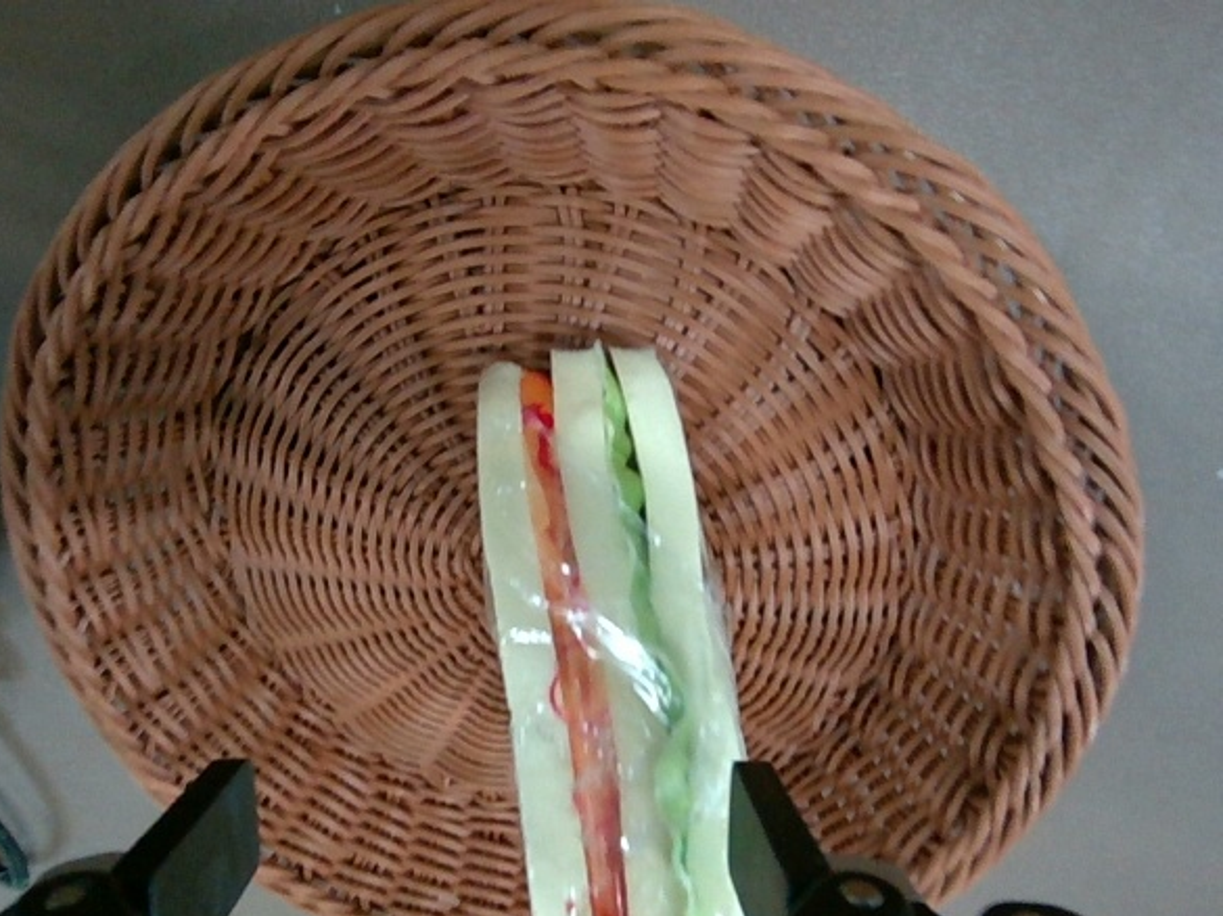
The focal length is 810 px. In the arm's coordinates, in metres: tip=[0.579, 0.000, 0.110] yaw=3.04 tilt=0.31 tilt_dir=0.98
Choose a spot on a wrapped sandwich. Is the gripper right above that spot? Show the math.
Wrapped sandwich: at (596, 670)
Where the gripper would land: (512, 728)
Offset right in the picture ≈ 0.017 m
Offset up in the picture ≈ 0.010 m
Picture right, in the arm's axes = (cos(yaw), sin(yaw)) = (cos(3.04), sin(3.04)) = (-0.995, 0.101)
Picture up, in the arm's axes = (-sin(yaw), cos(yaw)) = (-0.101, -0.995)
Move = offset right × picture right + offset up × picture up = 0.017 × (-0.995, 0.101) + 0.010 × (-0.101, -0.995) = (-0.018, -0.008) m
Goal = tip + move = (0.579, 0.000) + (-0.018, -0.008) = (0.561, -0.008) m
Length of the move = √((-0.018)² + (-0.008)²) = 0.01970 m
Lined up (within 0.02 m)? 0.01970 < 0.02, so yes
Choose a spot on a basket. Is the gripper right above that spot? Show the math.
Basket: at (262, 419)
Where the gripper would land: (512, 728)
Offset right in the picture ≈ -0.090 m
Offset up in the picture ≈ 0.039 m
Picture right, in the arm's axes = (cos(yaw), sin(yaw)) = (cos(3.04), sin(3.04)) = (-0.995, 0.101)
Picture up, in the arm's axes = (-sin(yaw), cos(yaw)) = (-0.101, -0.995)
Move = offset right × picture right + offset up × picture up = -0.090 × (-0.995, 0.101) + 0.039 × (-0.101, -0.995) = (0.086, -0.048) m
Goal = tip + move = (0.579, 0.000) + (0.086, -0.048) = (0.665, -0.048) m
Length of the move = √(0.086² + (-0.048)²) = 0.098 m
Lined up (within 0.02 m)? 0.098 ≥ 0.02, so no
